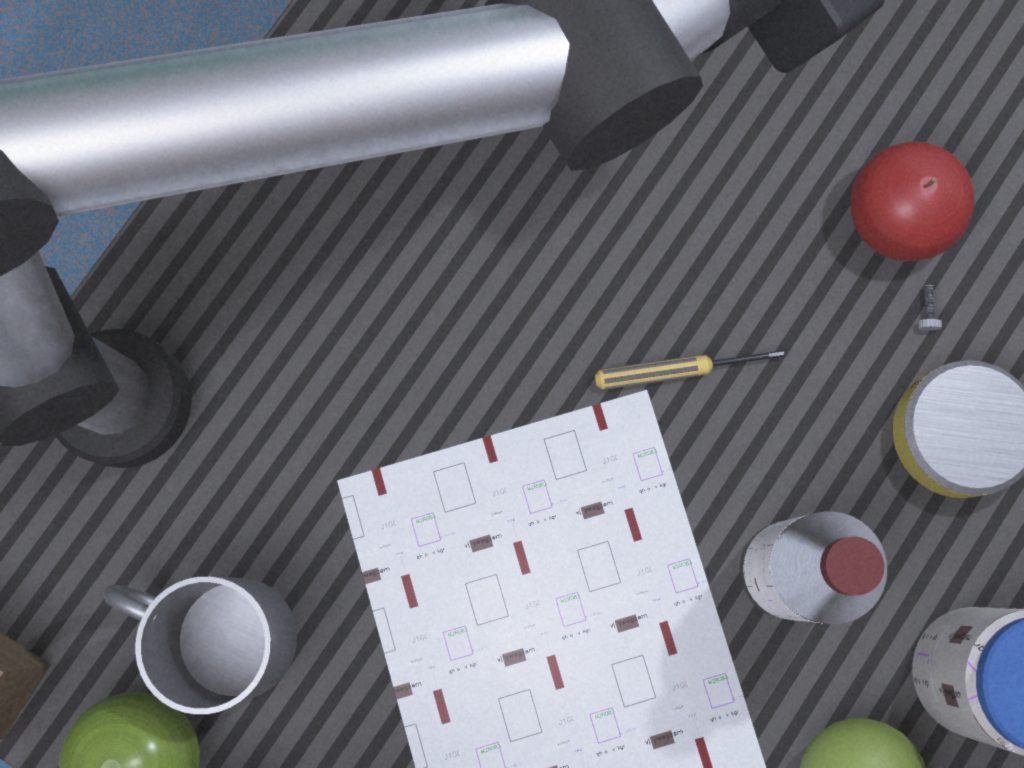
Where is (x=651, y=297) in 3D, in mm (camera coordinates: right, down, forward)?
(92, -57, 845)

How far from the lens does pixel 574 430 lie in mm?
831

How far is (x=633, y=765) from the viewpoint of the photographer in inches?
31.39

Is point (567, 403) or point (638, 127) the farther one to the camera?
point (567, 403)

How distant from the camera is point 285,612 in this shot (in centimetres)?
79.1

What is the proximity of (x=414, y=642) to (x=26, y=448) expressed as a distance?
28.3 cm

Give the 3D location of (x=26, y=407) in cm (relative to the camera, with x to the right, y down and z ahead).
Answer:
(-24.0, 1.2, 63.0)

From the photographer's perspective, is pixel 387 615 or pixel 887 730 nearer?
pixel 887 730

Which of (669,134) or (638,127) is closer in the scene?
(638,127)

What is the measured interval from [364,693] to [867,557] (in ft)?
1.09

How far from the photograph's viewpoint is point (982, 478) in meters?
0.79

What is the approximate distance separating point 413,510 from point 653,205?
0.26 m

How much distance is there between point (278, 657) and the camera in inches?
29.61

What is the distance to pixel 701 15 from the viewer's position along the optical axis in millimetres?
543

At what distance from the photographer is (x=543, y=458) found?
0.83 m

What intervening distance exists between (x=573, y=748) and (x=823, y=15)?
46.1cm

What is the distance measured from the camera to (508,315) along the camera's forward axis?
84.3 centimetres
